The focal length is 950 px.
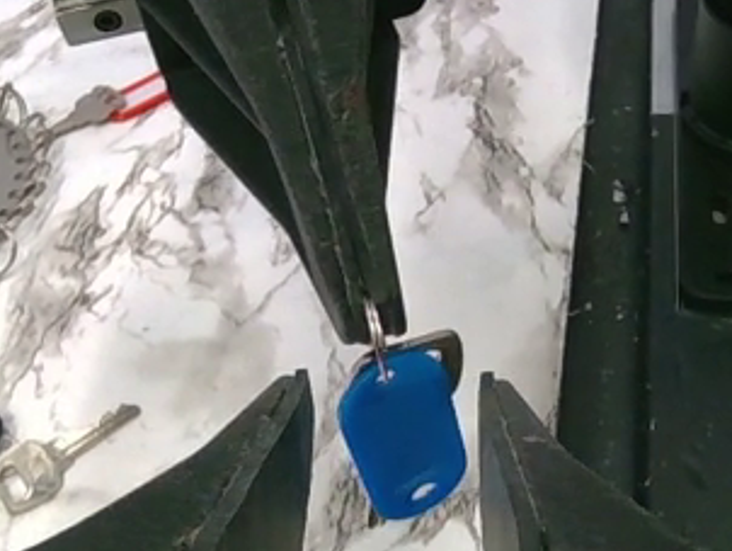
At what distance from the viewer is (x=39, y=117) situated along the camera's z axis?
46.5 cm

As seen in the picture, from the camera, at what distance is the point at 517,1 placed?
47.8 cm

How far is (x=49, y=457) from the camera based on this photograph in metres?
0.329

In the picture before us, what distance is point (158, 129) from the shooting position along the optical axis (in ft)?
1.471

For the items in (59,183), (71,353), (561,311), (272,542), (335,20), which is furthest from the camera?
(59,183)

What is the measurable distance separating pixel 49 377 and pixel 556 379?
185 millimetres

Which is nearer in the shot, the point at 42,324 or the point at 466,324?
the point at 466,324

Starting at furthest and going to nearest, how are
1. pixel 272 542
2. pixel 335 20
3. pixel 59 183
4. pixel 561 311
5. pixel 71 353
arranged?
pixel 59 183 → pixel 71 353 → pixel 561 311 → pixel 335 20 → pixel 272 542

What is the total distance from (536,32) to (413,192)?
12.3 cm

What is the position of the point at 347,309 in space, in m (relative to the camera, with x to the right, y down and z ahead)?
(-0.003, 0.006, 0.164)

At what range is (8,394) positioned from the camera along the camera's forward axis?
35.5 cm

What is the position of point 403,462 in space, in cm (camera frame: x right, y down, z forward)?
(0.7, 3.5, 17.6)

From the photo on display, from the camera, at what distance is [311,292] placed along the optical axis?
0.366 metres

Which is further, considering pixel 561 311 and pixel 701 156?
pixel 701 156

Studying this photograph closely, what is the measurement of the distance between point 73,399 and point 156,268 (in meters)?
0.065

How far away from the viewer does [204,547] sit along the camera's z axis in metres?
0.084

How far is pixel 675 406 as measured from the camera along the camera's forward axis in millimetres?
310

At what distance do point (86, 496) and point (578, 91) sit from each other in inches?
10.45

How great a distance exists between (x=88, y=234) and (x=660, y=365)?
239 mm

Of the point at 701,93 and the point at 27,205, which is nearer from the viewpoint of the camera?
the point at 701,93

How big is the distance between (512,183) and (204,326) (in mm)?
137

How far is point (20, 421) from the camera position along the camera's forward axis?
345 millimetres

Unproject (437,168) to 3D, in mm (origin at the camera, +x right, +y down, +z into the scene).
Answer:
(31, -45, 403)
